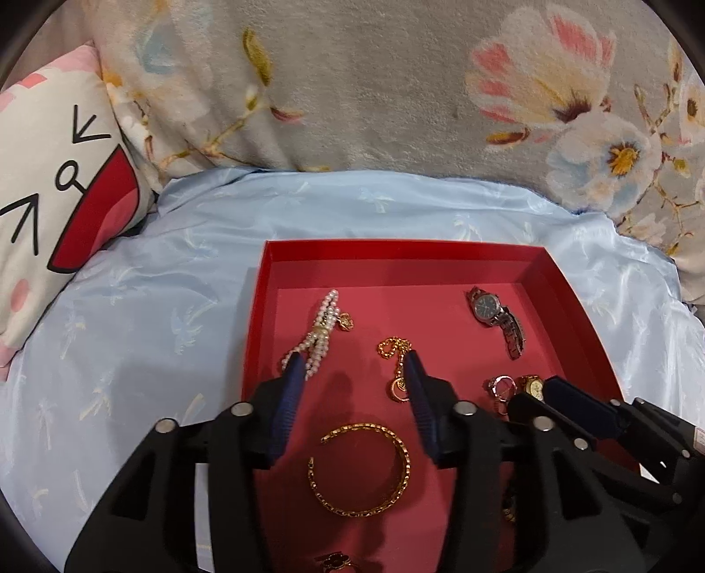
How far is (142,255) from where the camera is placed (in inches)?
8.38

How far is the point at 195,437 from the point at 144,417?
12.1 centimetres

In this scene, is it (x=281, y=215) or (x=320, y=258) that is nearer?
(x=320, y=258)

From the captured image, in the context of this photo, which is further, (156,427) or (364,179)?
(364,179)

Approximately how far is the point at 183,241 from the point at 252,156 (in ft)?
0.513

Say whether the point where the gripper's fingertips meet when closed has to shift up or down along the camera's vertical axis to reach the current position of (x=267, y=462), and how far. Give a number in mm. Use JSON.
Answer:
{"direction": "down", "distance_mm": 18}

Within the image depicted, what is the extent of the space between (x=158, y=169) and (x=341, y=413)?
40.4 cm

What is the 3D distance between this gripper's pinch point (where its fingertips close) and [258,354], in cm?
5.2

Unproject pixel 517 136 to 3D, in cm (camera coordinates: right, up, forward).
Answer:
(19.6, 17.8, 24.2)

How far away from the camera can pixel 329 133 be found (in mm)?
277

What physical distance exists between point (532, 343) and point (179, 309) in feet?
0.975

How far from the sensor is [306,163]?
31.2 cm

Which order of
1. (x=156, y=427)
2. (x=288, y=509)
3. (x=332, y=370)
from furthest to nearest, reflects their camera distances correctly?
(x=332, y=370) → (x=288, y=509) → (x=156, y=427)

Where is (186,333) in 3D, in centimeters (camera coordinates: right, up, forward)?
(-12.7, -3.6, 17.7)

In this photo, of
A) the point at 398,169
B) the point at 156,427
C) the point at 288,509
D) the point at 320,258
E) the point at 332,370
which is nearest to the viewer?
the point at 156,427

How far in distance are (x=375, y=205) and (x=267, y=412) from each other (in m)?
0.238

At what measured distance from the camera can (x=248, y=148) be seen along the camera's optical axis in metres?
0.295

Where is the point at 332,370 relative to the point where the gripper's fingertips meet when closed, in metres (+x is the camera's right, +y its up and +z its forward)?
(-0.013, -0.020, 0.040)

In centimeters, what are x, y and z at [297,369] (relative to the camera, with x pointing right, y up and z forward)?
(-2.4, -3.6, 11.3)

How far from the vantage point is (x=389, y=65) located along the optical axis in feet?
0.661

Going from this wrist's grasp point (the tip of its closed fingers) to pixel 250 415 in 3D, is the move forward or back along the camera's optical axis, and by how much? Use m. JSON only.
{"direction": "back", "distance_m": 0.055}

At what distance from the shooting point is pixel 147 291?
0.192m

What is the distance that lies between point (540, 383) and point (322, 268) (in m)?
0.187

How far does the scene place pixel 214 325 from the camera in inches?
7.30

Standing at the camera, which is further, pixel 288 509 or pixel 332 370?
pixel 332 370

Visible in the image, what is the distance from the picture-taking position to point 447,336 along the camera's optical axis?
0.640ft

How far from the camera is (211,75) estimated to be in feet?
0.667
